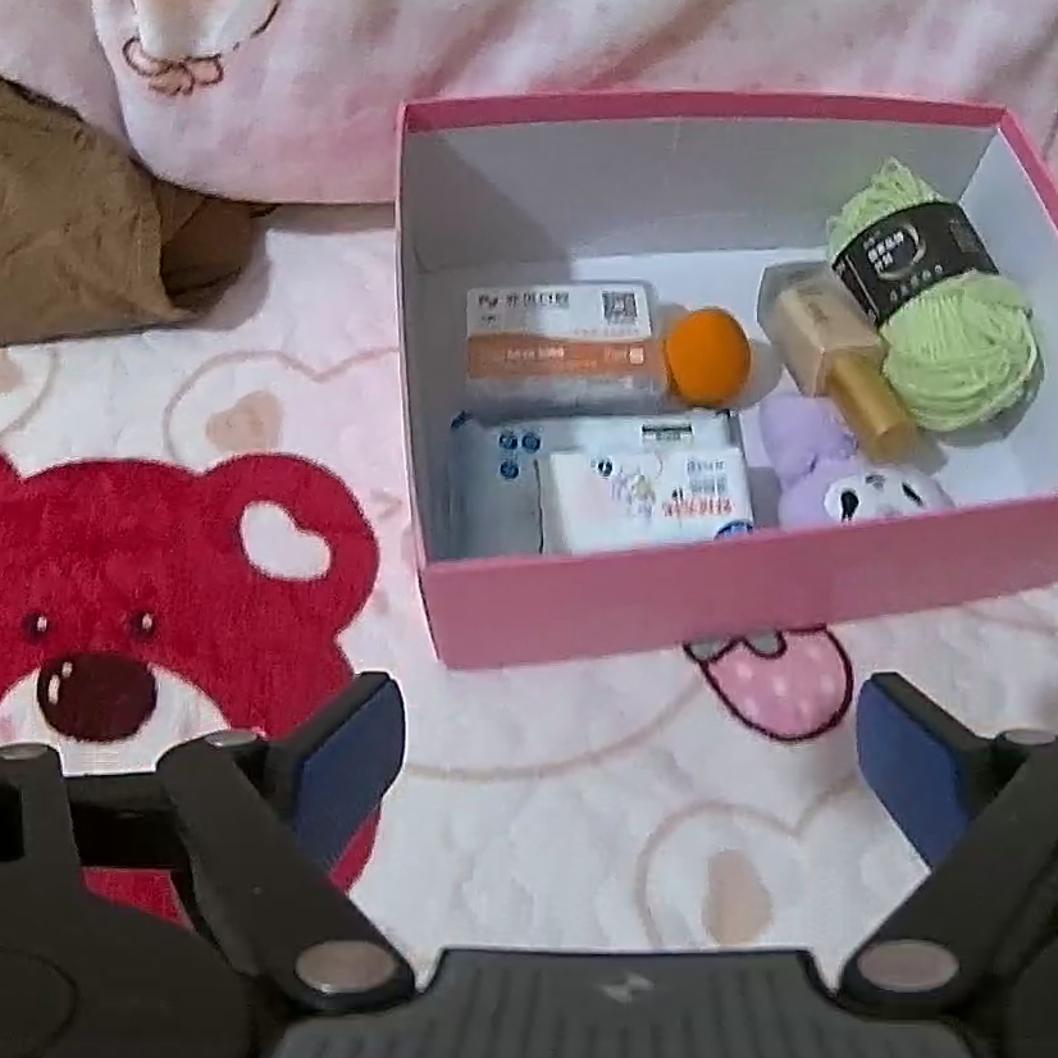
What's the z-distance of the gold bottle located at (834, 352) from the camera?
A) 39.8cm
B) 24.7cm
A
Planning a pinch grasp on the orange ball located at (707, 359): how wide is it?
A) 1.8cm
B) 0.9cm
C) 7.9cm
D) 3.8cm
D
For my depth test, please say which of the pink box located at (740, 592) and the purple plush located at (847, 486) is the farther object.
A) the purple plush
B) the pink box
A
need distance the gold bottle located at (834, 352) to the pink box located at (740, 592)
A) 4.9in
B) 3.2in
A
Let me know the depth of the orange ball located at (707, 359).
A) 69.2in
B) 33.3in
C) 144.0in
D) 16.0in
D
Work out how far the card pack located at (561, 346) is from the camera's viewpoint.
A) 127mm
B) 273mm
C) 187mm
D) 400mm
D
